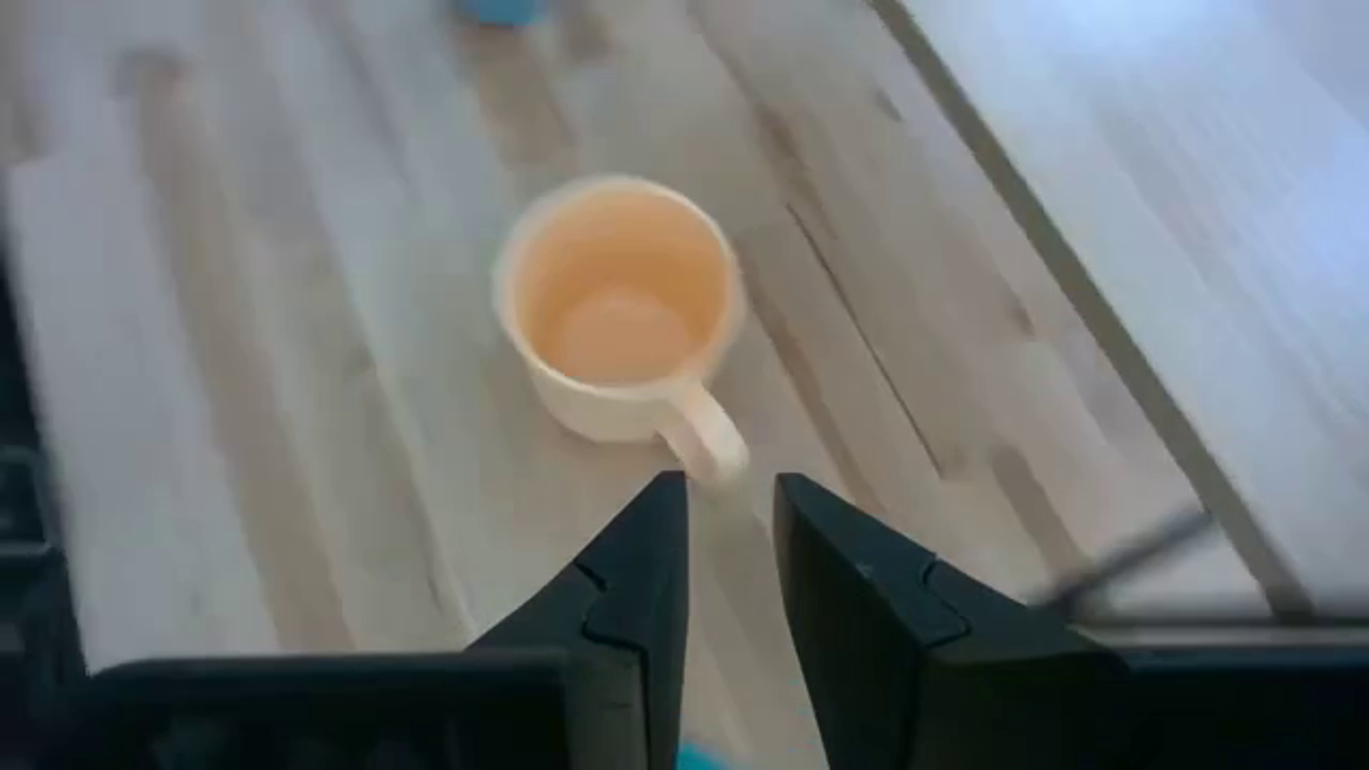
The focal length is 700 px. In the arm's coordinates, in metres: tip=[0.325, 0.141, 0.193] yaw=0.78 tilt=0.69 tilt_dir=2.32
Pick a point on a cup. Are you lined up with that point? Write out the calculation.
Cup: at (621, 298)
Where the gripper would land if lowered vertically: (693, 577)
Gap right in the image ≈ -0.035 m
Gap up in the image ≈ 0.129 m
Image right, in the arm's axes = (cos(yaw), sin(yaw)) = (cos(0.78), sin(0.78)) = (0.711, 0.703)
Image up, in the arm's axes = (-sin(yaw), cos(yaw)) = (-0.703, 0.711)
Move = gap right × image right + gap up × image up = -0.035 × (0.711, 0.703) + 0.129 × (-0.703, 0.711) = (-0.116, 0.067) m
Goal = tip + move = (0.325, 0.141) + (-0.116, 0.067) = (0.209, 0.208) m
Length of the move = √((-0.116)² + 0.067²) = 0.134 m
Lined up (within 0.02 m)? 0.134 ≥ 0.02, so no
